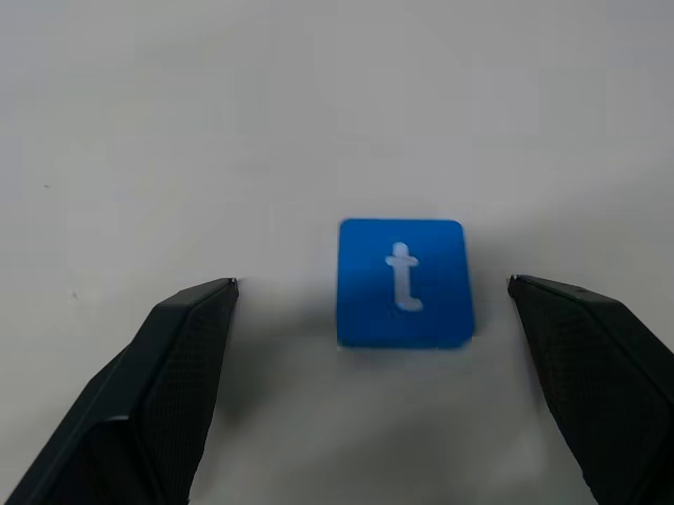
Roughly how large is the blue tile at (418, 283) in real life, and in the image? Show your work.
Real size ≈ 3.3 cm
Opposite edges: (338, 283), (469, 283)
Apparent size = 469 − 338 = 131 px
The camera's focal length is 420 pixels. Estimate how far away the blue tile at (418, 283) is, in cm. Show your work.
Distance from the camera = focal length × real size / apparent size = 420 × 3.3 / 131 = 10.6 cm
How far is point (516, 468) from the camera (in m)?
0.092
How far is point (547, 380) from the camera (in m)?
0.084
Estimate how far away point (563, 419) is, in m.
0.078
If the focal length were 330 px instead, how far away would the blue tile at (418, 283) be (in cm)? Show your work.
Distance from the camera = focal length × real size / apparent size = 330 × 3.3 / 131 = 8.3 cm
